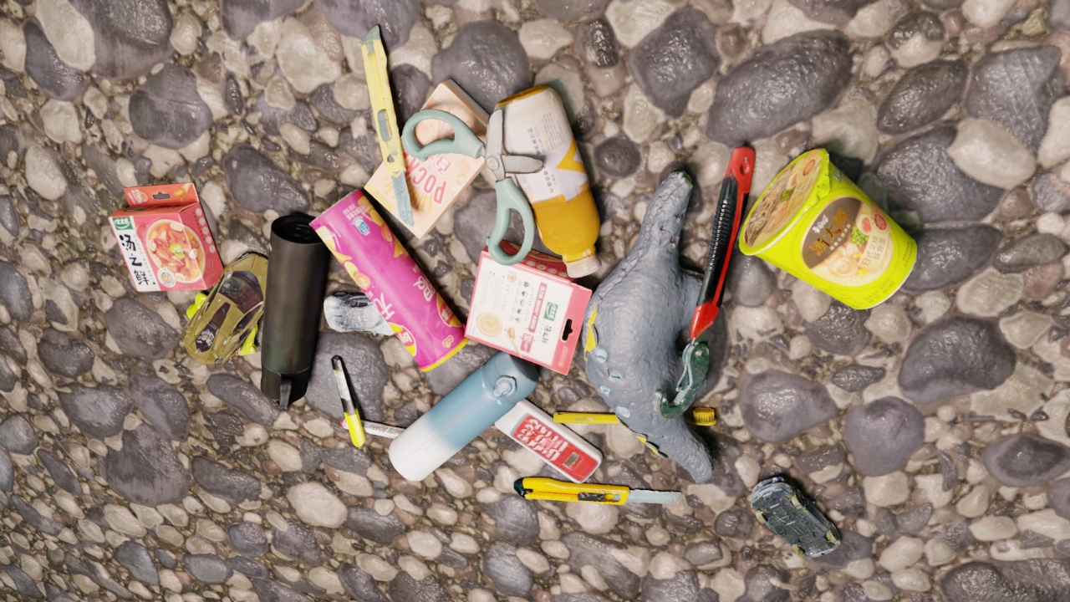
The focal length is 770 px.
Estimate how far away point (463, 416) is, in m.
0.88
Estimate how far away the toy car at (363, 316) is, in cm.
92.7
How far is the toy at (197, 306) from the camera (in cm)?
100.4
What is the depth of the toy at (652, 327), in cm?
79.2
